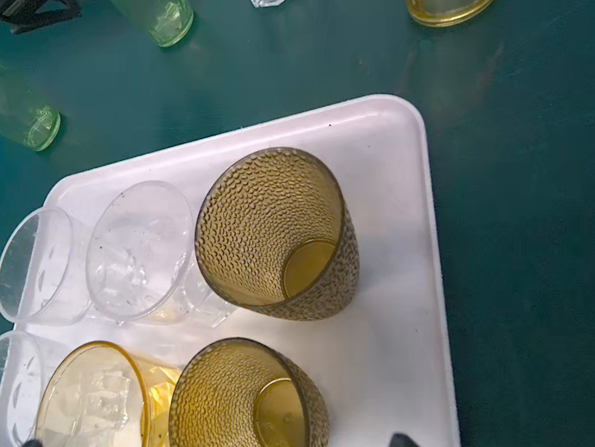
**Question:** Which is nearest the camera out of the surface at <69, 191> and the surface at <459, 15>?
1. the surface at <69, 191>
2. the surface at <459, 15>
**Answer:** 2. the surface at <459, 15>

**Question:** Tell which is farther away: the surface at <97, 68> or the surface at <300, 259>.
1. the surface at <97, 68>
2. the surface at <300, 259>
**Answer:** 1. the surface at <97, 68>

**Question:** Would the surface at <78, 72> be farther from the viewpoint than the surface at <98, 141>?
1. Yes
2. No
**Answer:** 1. Yes

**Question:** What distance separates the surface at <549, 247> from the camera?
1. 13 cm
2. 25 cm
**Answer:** 2. 25 cm

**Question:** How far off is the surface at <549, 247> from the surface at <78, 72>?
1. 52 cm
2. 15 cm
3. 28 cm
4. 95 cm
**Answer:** 1. 52 cm

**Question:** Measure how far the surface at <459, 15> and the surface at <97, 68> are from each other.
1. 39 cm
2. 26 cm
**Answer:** 1. 39 cm

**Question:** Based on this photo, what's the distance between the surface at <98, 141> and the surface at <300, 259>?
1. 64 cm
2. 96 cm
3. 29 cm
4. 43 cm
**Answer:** 3. 29 cm

